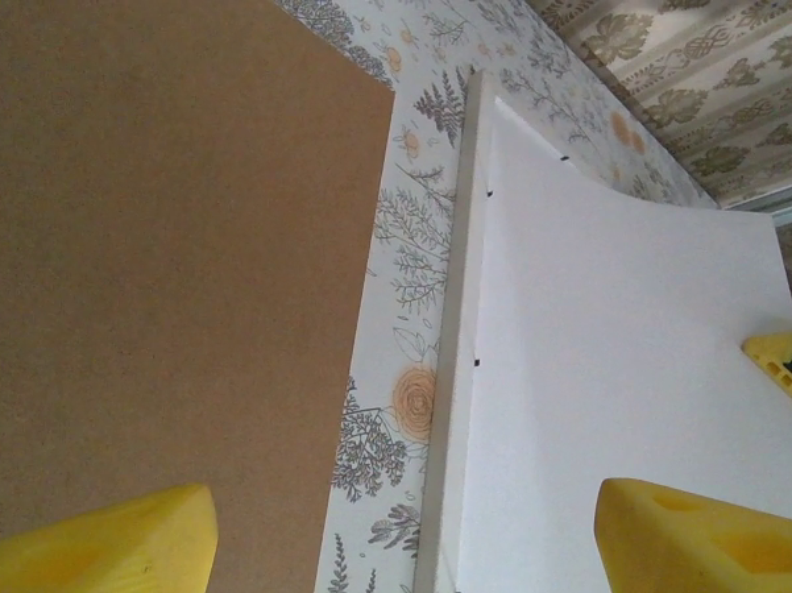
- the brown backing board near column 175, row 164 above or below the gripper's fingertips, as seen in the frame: above
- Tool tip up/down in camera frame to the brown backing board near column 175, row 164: up
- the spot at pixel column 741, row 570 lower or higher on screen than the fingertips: lower
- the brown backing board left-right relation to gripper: left
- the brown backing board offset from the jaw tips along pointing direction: 15.9 centimetres
